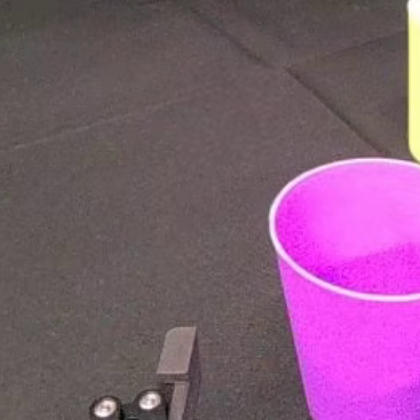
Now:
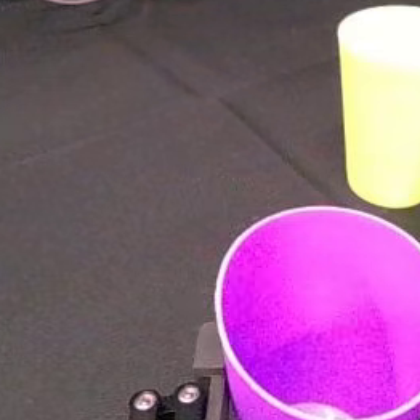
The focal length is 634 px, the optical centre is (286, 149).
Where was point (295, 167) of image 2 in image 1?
[359, 133]
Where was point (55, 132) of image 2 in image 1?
[135, 95]
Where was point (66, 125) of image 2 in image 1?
[145, 89]
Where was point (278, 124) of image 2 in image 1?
[342, 93]
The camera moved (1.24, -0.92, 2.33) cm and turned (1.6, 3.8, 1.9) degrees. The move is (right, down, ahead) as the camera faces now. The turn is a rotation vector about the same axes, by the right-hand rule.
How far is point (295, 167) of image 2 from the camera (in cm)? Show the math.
Same point in image 1: (359, 133)
Lens distortion: small
Corrected for the turn = (359, 133) rotated by (-1.6, -3.8, -1.9) degrees = (316, 149)
Shift in x = 316 - 295 = 21 px
Pixels from centre = 316 - 286 = 30 px
Depth = (focal length · move right - pixels from centre · move ahead) / shift = (634 · 1.24 - 30 · 2.33) / 21 = (786.16 - 69.9) / 21 = 716.26 / 21 = 34.1 cm
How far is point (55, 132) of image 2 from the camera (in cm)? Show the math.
Same point in image 1: (135, 95)
Lens distortion: small
Corrected for the turn = (135, 95) rotated by (-1.6, -3.8, -1.9) degrees = (89, 118)
Shift in x = 89 - 55 = 34 px
Pixels from centre = 89 - 286 = -197 px
Depth = (focal length · move right - pixels from centre · move ahead) / shift = (634 · 1.24 - (-197) · 2.33) / 34 = (786.16 - (-459.01)) / 34 = 1245.17 / 34 = 36.6 cm
